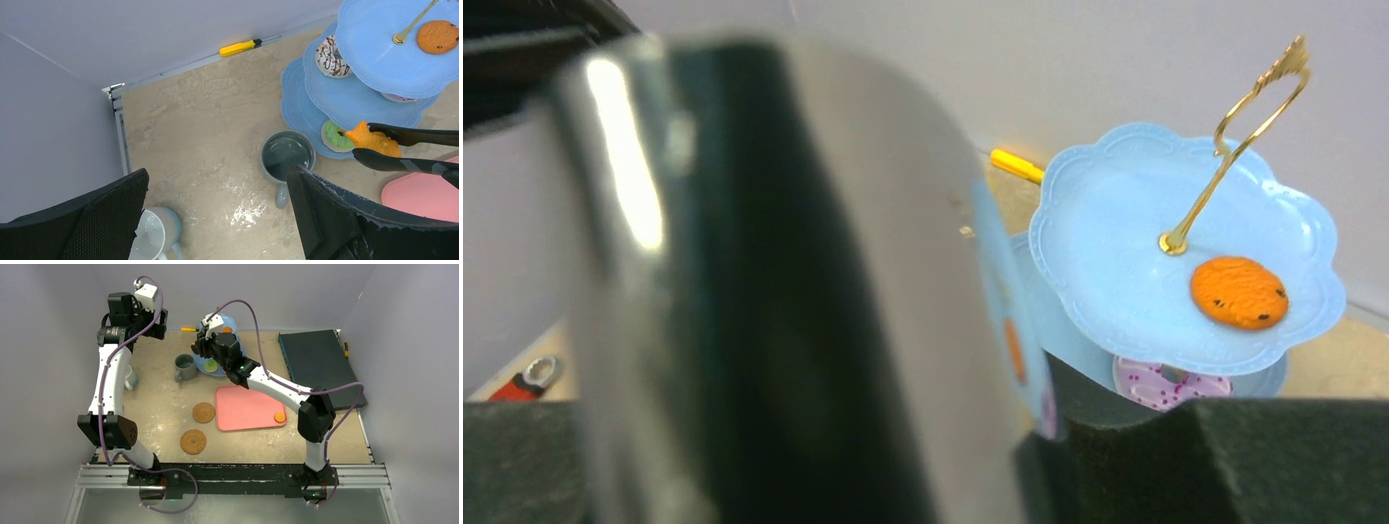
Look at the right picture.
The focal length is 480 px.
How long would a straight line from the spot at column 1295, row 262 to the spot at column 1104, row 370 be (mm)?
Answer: about 125 millimetres
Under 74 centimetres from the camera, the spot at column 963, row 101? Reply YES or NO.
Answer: YES
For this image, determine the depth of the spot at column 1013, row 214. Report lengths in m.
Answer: about 0.528 metres
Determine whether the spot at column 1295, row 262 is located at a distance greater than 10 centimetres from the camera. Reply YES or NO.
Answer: YES
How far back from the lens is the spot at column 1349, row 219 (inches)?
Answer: about 16.1 inches
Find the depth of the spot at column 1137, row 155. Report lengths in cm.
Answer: about 28.3 centimetres
